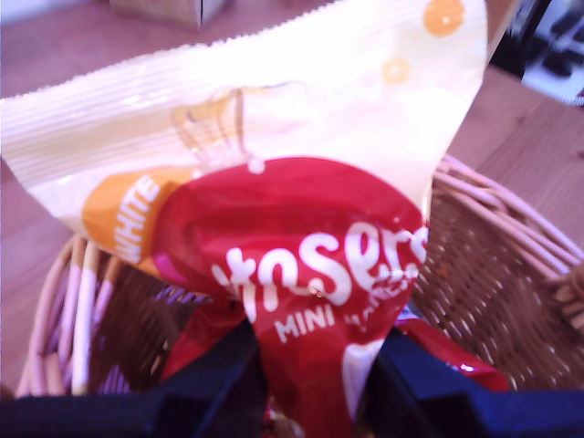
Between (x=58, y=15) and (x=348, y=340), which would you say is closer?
(x=348, y=340)

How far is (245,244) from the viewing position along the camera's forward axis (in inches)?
3.70

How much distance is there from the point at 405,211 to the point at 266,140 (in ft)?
0.117

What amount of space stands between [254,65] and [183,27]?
0.298 meters

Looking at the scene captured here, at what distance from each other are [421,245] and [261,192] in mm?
40

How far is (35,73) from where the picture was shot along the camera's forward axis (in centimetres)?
30.3

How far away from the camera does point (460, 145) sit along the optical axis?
307mm

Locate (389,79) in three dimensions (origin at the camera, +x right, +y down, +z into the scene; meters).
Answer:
(0.020, -0.032, 0.093)

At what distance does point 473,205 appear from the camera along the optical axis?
16.5cm

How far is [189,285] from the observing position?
10.2 centimetres

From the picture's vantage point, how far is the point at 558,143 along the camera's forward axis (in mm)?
319

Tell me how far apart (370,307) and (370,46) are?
0.195 ft

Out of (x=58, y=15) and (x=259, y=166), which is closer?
(x=259, y=166)

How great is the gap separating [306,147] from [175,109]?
0.032 m

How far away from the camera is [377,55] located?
9.2 cm

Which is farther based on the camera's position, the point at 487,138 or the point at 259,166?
the point at 487,138

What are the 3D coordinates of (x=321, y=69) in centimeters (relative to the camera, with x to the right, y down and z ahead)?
(0.5, -3.5, 9.4)

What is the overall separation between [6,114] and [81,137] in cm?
1.7

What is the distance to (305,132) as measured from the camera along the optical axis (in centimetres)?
9.5

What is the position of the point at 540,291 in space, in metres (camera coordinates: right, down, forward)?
(0.087, 0.024, 0.150)

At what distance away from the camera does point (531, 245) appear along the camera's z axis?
0.490 ft
